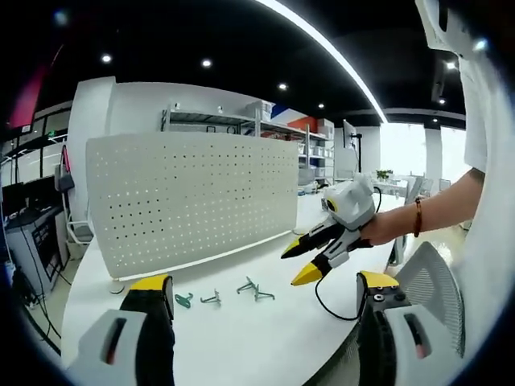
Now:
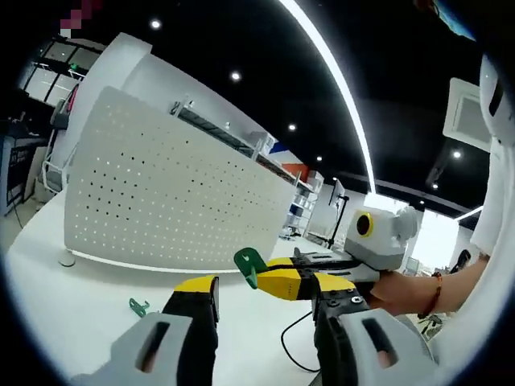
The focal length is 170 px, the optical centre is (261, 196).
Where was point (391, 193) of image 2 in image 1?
[403, 118]
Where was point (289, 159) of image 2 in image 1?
[292, 117]
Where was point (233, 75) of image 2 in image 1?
[204, 63]
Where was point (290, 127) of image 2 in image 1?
[280, 87]
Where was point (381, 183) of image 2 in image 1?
[390, 111]
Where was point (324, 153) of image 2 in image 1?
[324, 99]
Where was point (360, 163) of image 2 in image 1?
[362, 98]
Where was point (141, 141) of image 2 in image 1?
[145, 164]
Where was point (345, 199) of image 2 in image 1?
[358, 136]
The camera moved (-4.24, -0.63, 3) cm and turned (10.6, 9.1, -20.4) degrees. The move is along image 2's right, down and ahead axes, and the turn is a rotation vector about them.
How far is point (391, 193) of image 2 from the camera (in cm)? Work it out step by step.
In image 1: (403, 118)
Lens distortion: too large to triangulate
Depth by eye ≈ 469.2 cm
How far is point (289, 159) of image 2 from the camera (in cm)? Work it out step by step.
In image 1: (292, 117)
Lens distortion: too large to triangulate
Depth by eye ≈ 458.8 cm
